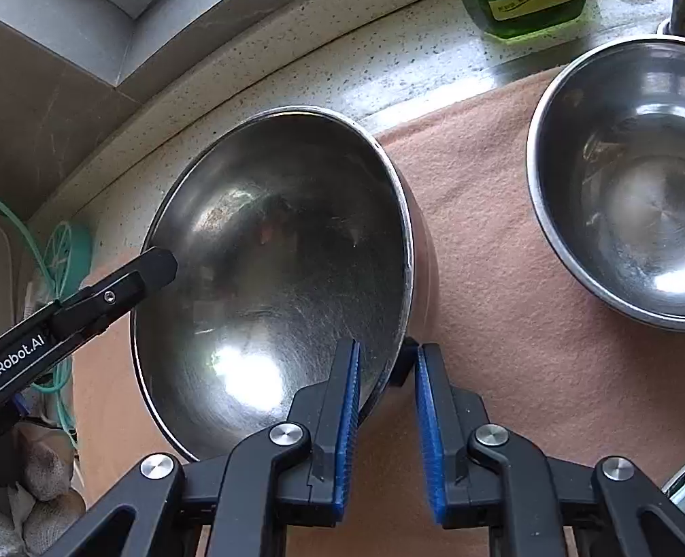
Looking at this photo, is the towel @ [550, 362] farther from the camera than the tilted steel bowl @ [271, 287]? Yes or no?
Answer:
no
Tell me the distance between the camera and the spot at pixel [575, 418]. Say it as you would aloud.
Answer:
one hundred fifty millimetres
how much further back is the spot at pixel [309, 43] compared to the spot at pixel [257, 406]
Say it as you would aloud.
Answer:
one hundred thirty-six millimetres
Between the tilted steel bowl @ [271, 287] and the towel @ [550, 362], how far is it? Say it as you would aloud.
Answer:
one hundred twenty-six millimetres
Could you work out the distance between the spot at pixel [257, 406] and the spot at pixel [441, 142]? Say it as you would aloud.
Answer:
one hundred fifty-seven millimetres
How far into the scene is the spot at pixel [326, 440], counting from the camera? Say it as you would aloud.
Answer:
eighty-one millimetres
